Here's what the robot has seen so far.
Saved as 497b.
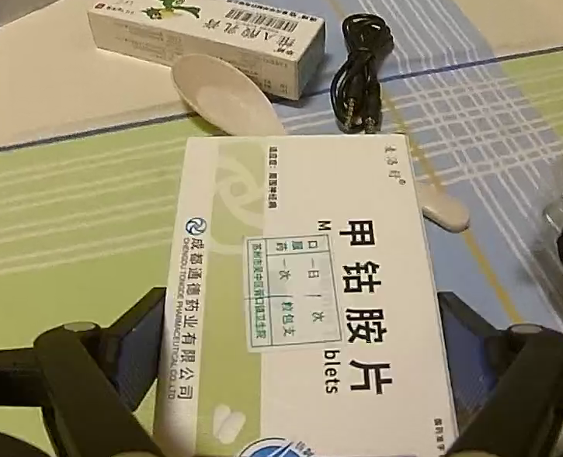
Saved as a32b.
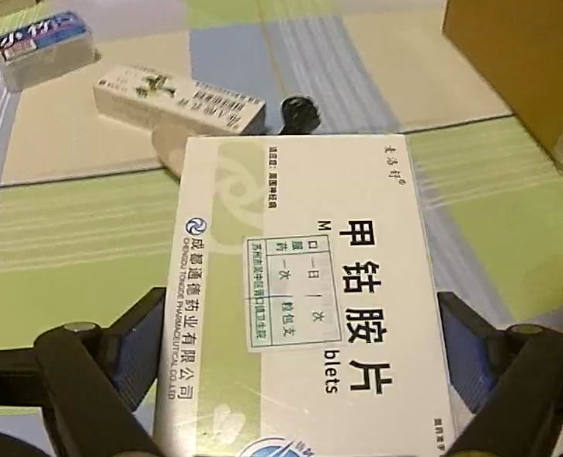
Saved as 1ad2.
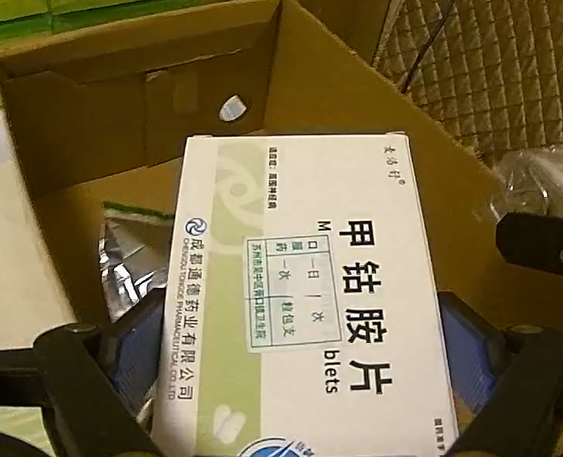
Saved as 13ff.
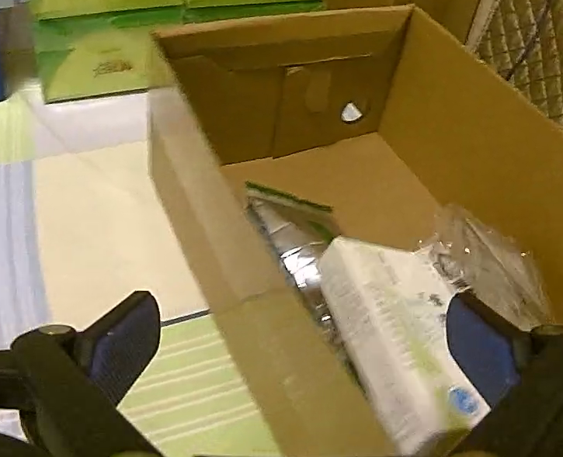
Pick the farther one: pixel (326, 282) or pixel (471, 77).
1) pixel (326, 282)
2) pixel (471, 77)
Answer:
2
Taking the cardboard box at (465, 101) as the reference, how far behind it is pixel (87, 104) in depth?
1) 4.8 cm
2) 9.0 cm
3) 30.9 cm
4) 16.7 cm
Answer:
2
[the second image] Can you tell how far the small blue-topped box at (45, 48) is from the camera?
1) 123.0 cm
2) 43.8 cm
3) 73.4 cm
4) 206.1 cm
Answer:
2
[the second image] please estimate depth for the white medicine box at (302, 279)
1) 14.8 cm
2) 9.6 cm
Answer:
1
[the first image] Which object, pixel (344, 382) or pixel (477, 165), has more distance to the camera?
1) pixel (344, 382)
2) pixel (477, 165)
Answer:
2
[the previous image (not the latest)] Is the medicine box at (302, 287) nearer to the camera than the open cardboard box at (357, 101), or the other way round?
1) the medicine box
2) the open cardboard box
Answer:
1
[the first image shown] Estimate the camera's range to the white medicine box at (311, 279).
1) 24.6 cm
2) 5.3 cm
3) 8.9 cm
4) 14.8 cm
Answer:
4
